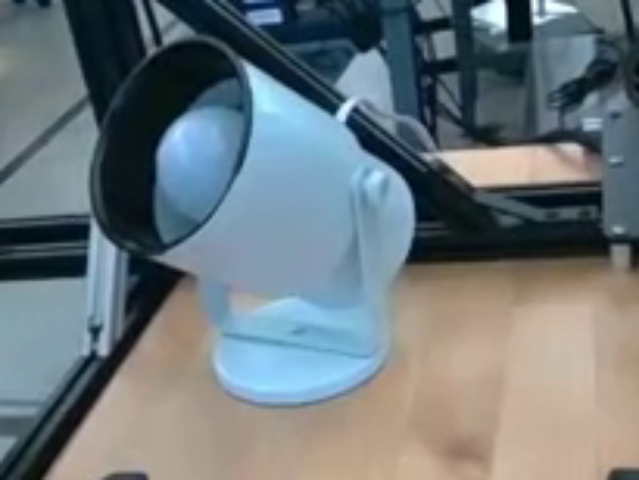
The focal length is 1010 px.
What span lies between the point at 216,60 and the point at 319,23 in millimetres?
1704

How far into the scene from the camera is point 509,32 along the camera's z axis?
10.320 ft

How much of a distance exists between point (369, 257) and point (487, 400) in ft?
0.317

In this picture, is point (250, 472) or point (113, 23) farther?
point (113, 23)

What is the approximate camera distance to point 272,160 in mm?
477

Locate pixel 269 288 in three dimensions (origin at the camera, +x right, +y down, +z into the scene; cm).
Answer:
(-2.6, 2.5, 52.3)

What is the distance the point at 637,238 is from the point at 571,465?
7.78 inches

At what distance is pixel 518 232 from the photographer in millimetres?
654

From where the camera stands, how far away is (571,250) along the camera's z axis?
64.2cm

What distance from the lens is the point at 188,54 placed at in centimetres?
52.0

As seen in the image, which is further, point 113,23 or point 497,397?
point 113,23

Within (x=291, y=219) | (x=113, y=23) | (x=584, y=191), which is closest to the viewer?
(x=291, y=219)

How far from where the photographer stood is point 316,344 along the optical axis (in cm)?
57.2

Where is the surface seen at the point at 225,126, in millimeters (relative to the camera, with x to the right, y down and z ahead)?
(-45, -54, 495)

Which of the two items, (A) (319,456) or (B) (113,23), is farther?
(B) (113,23)

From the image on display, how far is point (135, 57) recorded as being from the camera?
0.650 metres

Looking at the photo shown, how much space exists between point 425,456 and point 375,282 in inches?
4.17

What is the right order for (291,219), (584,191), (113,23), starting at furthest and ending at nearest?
(584,191)
(113,23)
(291,219)

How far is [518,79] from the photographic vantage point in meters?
3.129

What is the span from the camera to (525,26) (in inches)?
122.64

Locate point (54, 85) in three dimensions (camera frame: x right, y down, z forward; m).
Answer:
(-1.121, -0.644, 4.345)

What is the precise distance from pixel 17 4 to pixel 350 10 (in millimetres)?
3905

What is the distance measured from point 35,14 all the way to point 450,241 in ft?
16.913
